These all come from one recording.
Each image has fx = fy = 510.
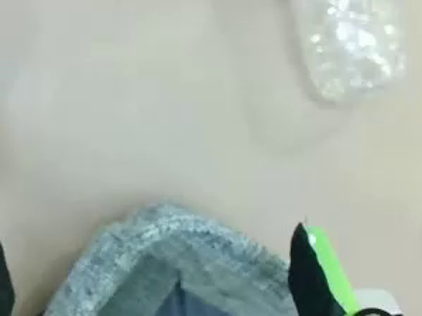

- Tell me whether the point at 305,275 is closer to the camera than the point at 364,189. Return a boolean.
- True
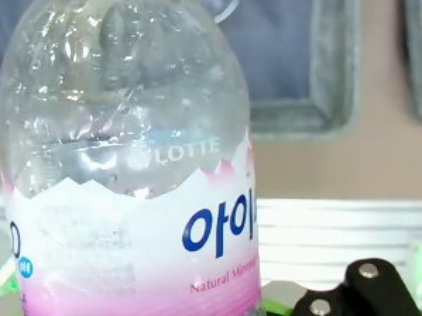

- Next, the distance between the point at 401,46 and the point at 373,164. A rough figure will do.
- Roughly 15 centimetres in a straight line.
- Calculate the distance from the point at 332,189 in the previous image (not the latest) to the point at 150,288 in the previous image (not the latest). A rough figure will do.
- I get 11 centimetres.
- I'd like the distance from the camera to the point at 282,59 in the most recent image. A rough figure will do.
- About 60 centimetres.
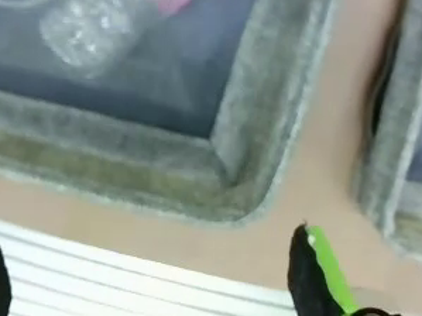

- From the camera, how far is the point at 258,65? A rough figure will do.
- I'd estimate 38 centimetres.
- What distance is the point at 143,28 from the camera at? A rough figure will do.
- Maybe 36 centimetres.
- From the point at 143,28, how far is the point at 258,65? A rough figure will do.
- It comes to 9 centimetres.
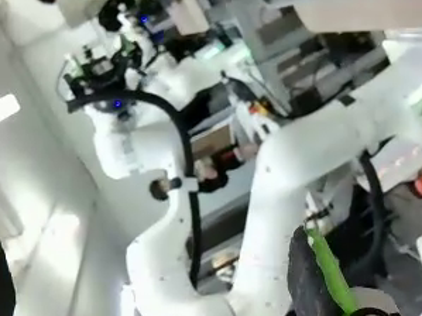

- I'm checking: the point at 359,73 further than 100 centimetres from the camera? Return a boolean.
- True
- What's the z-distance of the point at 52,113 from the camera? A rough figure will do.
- Looks like 594 centimetres.
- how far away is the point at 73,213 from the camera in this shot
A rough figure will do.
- Depth: 485 centimetres.
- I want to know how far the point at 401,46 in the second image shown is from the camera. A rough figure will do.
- The point at 401,46 in the second image shown sits about 59 centimetres away.
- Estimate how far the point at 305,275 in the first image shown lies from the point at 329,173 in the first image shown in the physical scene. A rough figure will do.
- Around 16 centimetres, point to point.
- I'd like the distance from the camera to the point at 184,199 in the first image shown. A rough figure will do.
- 26 centimetres from the camera.
